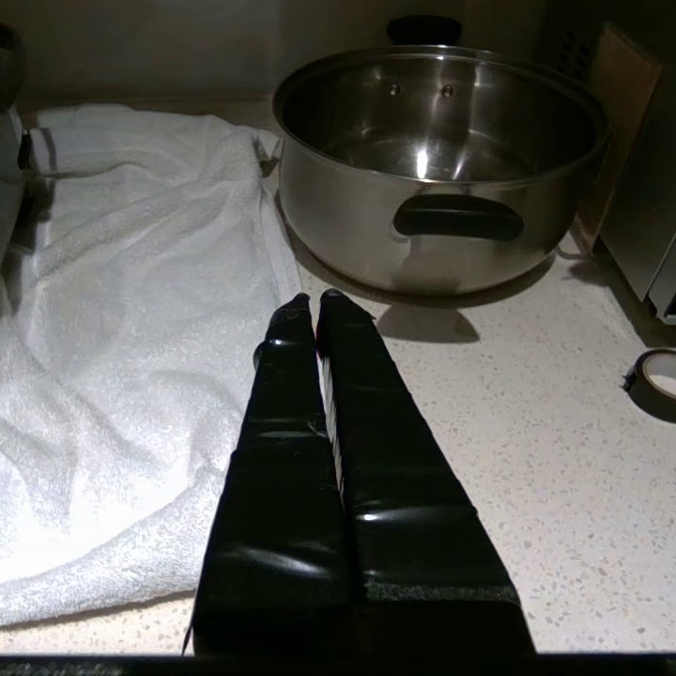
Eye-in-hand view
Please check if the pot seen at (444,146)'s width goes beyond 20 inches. No
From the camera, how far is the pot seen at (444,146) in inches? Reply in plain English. 22.3 inches.
